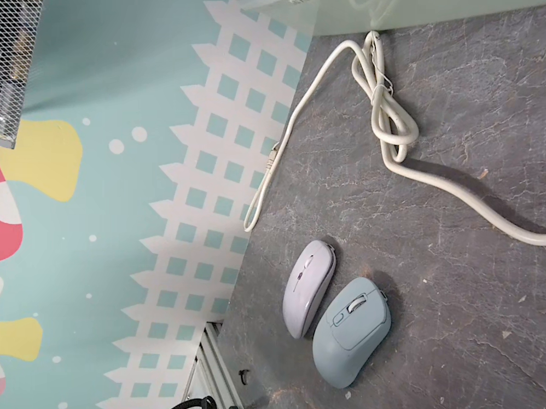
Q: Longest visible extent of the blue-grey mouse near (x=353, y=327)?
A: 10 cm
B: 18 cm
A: A
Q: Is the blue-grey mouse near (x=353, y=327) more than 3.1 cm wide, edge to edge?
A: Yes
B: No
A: A
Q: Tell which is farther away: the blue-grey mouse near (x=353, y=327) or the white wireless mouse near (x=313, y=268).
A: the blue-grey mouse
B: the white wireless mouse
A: B
